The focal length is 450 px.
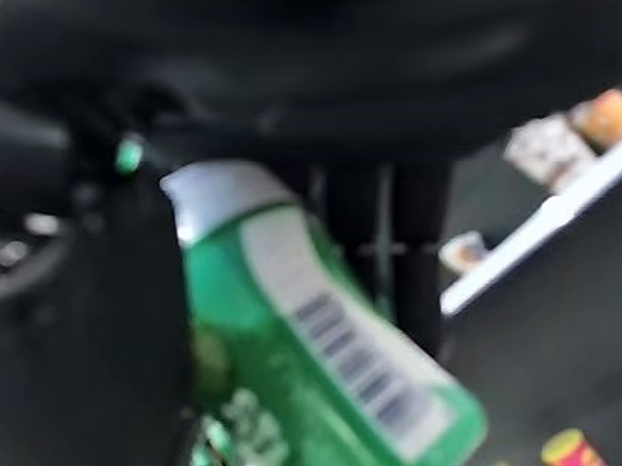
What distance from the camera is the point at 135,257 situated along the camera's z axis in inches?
2.51

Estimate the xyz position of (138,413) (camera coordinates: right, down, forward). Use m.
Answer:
(-0.025, 0.026, 0.067)

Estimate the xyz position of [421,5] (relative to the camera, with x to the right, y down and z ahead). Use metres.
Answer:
(0.012, -0.025, 0.050)

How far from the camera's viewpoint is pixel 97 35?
5.1cm

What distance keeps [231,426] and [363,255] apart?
61 millimetres

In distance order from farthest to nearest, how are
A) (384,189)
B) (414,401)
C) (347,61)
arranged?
(384,189), (414,401), (347,61)

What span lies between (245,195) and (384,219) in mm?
44

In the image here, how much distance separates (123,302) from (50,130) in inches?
0.91

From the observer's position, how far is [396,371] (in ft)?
0.26

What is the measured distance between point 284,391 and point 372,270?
57 millimetres

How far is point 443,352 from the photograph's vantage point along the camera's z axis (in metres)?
0.13

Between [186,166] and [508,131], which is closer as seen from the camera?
[508,131]

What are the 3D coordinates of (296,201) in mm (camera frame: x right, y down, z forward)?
(-3, -7, 97)

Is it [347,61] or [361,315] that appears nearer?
[347,61]

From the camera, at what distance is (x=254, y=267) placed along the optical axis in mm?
85

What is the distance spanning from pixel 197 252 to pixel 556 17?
0.07 meters

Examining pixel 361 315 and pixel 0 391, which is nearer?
pixel 0 391

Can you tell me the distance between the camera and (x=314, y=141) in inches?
2.90

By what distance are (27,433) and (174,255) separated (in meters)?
0.03

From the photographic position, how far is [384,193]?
0.12 metres

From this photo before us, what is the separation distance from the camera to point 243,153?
0.298 ft

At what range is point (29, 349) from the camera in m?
0.06

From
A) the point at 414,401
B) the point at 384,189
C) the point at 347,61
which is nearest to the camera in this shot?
the point at 347,61
